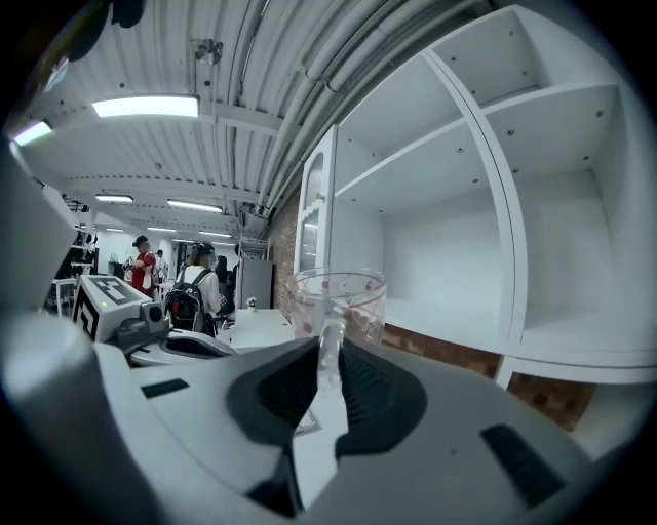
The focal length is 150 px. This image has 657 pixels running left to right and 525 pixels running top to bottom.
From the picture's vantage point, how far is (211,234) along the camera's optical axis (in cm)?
392.7

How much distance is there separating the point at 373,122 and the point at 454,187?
0.381m

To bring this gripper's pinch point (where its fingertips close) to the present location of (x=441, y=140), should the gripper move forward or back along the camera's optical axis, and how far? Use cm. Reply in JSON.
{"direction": "forward", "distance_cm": 8.7}

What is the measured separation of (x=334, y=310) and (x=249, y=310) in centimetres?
230.2

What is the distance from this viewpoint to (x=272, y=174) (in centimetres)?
191.6

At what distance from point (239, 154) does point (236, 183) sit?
97.1 cm

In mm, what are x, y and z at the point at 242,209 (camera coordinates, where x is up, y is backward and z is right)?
(1338, -3520, -2216)

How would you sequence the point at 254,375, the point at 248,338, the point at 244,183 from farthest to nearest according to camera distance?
the point at 244,183
the point at 248,338
the point at 254,375

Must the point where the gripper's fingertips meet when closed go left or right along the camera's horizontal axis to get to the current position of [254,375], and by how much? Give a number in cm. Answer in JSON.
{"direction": "left", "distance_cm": 2.4}

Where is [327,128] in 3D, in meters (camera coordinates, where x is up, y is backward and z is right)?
(1.146, -1.084, -0.018)

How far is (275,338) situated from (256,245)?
2646mm

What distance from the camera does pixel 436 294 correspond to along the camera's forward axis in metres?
0.394

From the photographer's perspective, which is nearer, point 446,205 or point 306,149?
point 446,205

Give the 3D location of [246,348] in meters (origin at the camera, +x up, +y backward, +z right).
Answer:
(-0.664, -1.023, -0.642)

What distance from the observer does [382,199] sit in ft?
1.461

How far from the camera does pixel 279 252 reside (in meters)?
2.556

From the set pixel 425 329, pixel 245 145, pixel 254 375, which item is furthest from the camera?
pixel 245 145

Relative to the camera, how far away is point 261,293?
8.436ft

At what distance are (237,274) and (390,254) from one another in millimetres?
2779

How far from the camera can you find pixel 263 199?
2.580 metres

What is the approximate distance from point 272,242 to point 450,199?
3.326m

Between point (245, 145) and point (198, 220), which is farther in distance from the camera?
point (198, 220)

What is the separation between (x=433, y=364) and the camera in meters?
0.060

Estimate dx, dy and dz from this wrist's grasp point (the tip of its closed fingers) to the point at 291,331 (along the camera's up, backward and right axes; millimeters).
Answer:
(-664, -1386, -395)

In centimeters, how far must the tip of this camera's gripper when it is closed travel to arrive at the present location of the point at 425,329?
17.6

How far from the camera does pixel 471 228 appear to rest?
0.316 metres
